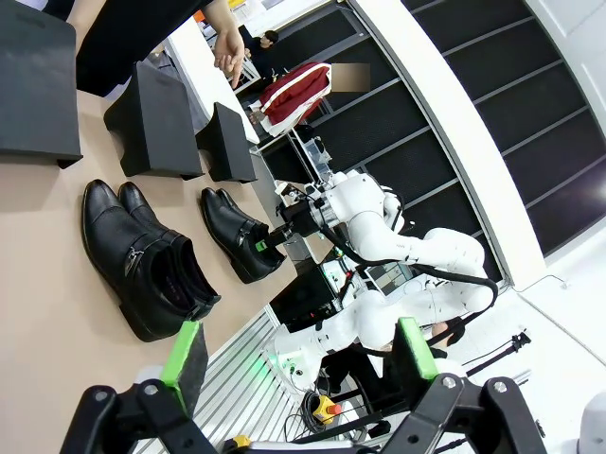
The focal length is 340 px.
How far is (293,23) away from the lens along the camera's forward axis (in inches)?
178.53

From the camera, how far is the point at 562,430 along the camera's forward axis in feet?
5.288

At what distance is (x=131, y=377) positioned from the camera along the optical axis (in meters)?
0.401

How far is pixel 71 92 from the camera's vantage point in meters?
0.407

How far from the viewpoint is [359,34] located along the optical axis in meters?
4.324

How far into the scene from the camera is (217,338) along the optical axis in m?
0.634

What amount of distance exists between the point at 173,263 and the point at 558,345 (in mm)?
3425

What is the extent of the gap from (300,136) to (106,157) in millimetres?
4414

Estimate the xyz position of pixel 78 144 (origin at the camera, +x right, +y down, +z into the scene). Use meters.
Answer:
(-0.326, -0.128, 0.413)

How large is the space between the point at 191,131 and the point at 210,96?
0.673 m

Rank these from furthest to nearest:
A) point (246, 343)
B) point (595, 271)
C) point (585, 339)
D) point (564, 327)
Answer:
point (595, 271), point (564, 327), point (585, 339), point (246, 343)

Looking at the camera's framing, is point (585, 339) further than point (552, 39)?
No

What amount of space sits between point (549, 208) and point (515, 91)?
166.3cm

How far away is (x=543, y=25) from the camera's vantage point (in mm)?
3404

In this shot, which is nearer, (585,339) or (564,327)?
(585,339)

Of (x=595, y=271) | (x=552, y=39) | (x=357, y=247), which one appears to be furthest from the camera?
(x=552, y=39)

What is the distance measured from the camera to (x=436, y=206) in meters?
4.534

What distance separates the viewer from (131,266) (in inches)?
16.88

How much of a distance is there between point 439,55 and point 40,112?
479.2cm

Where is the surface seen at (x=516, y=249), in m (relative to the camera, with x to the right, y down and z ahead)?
(2.892, 0.230, 4.021)

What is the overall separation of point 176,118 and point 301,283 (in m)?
1.589

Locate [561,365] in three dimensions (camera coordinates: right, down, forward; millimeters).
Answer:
(2254, 1159, 2209)

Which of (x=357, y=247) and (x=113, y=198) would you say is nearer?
(x=113, y=198)
